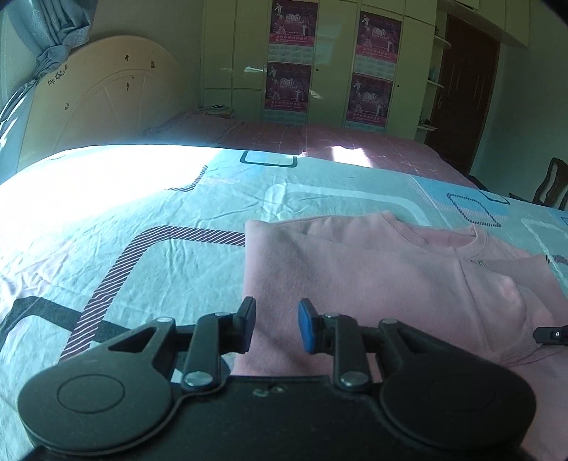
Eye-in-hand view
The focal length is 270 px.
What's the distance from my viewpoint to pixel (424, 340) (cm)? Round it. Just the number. 8
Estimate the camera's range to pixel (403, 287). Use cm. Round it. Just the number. 24
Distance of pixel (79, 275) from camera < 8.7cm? No
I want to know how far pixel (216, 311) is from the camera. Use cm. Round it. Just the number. 21
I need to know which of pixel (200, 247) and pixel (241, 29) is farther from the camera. pixel (241, 29)
